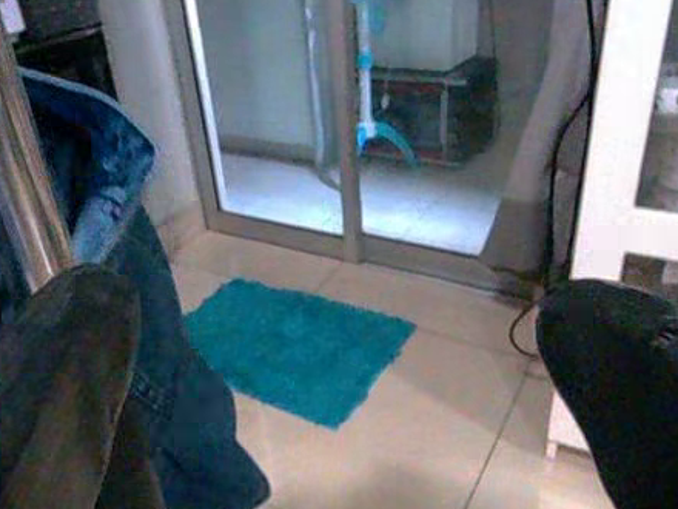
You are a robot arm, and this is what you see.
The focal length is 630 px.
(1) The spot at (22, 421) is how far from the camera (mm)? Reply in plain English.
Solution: The spot at (22, 421) lies at roughly 61 millimetres from the camera.
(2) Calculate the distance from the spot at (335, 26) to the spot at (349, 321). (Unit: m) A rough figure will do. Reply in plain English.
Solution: The straight-line distance between the spot at (335, 26) and the spot at (349, 321) is 0.62 metres.
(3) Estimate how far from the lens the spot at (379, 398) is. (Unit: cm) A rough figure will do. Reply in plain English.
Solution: The estimated depth of the spot at (379, 398) from the camera is 113 centimetres.
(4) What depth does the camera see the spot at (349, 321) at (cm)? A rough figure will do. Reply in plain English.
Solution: Looking through the camera, the spot at (349, 321) is about 131 centimetres away.
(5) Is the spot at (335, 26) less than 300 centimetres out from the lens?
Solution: Yep.
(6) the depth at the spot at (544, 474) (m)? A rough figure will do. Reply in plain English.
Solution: From the viewpoint of this photo, the spot at (544, 474) is 0.98 metres away.
